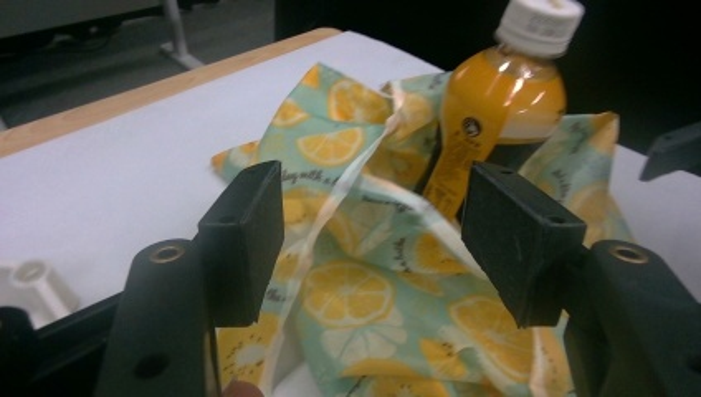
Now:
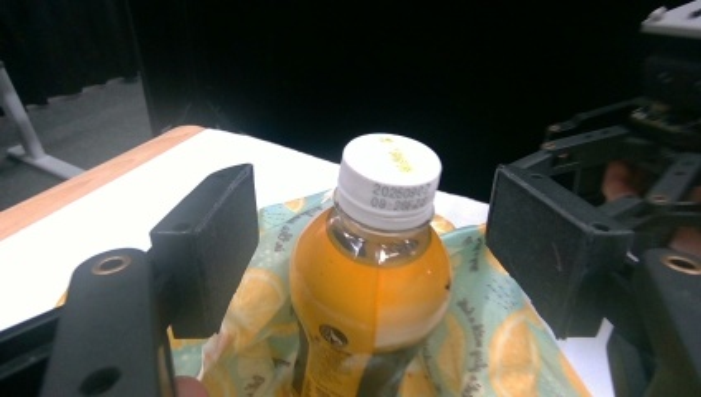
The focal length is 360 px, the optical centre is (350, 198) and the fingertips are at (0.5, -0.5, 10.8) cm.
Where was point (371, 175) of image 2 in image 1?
[533, 6]
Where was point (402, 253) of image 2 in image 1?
[536, 76]
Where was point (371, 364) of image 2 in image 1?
[491, 156]
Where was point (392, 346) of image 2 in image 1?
[512, 140]
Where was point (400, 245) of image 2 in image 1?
[536, 70]
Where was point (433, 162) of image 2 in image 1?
[578, 6]
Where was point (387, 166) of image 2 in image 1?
[544, 4]
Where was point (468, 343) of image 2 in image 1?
[555, 195]
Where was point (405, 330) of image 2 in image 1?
[524, 128]
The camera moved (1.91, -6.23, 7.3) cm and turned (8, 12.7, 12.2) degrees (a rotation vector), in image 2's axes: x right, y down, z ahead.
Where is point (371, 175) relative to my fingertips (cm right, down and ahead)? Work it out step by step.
Same point in image 1: (533, 6)
Lens distortion: small
Corrected for the turn = (533, 6) rotated by (-8, -12.7, -12.2) degrees = (401, 55)
Shift in y = 55 - 175 = -120 px
Pixels from centre = 55 - 198 = -143 px
Depth = (focal length · move down - pixels from centre · move ahead) / shift = (360 · (-6.23) - (-143) · 7.3) / (-120) = (-2242.8 - (-1043.9)) / (-120) = -1198.9 / (-120) = 10.0 cm
Right of the camera = (x - centre x) · depth / focal length = (371 - 350) · 10.0 / 360 = 0.6 cm
Down from the camera = (y - centre y) · depth / focal length = (175 - 198) · 10.0 / 360 = -0.6 cm
Offset = (right, down, depth) - fingertips = (0.6, -0.6, 10.0) - (0.5, -0.5, 10.8) = (0.1, -0.1, -0.8) cm
Between the fingers? yes
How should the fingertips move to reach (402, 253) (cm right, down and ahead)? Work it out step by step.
Same point in image 1: (536, 76)
Lens distortion: small
Corrected for the turn = (536, 76) rotated by (-8, -12.7, -12.2) degrees = (418, 112)
Shift in y = 112 - 253 = -141 px
Pixels from centre = 112 - 198 = -86 px
Depth = (focal length · move down - pixels from centre · move ahead) / shift = (360 · (-6.23) - (-86) · 7.3) / (-141) = (-2242.8 - (-627.8)) / (-141) = -1615 / (-141) = 11.5 cm
Right of the camera = (x - centre x) · depth / focal length = (402 - 350) · 11.5 / 360 = 1.7 cm
Down from the camera = (y - centre y) · depth / focal length = (253 - 198) · 11.5 / 360 = 1.8 cm
Offset = (right, down, depth) - fingertips = (1.7, 1.8, 11.5) - (0.5, -0.5, 10.8) = (1.2, 2.3, 0.7) cm
Between the fingers? no
